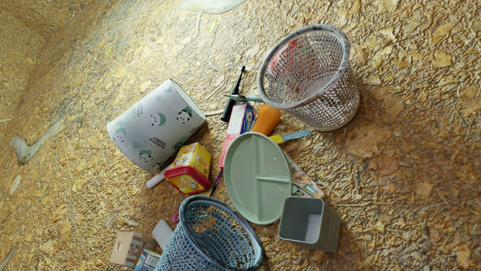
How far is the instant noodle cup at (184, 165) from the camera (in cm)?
104.3
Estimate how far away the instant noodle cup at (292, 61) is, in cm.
97.9
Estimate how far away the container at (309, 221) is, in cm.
71.9
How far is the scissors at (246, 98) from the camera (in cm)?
103.0
